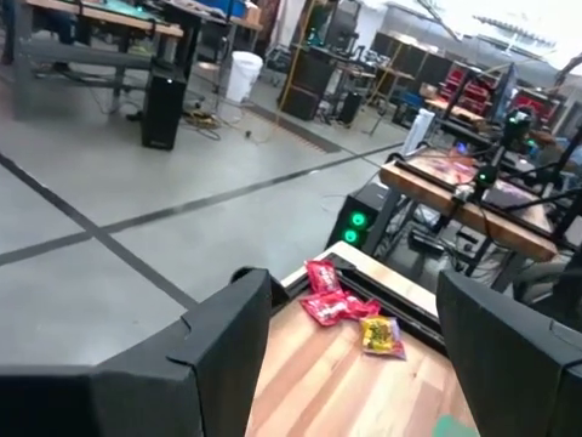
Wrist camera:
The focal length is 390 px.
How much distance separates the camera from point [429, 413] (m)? 0.54 m
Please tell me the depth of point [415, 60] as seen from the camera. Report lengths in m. 5.38 m
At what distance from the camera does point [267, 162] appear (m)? 3.94 m
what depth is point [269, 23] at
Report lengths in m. 5.55 m
